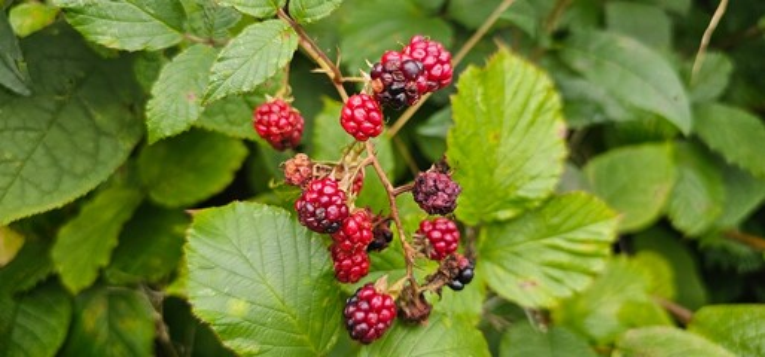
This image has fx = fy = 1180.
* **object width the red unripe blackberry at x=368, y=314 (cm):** 1.4
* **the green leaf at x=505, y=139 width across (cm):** 3.9
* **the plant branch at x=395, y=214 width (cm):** 0.2
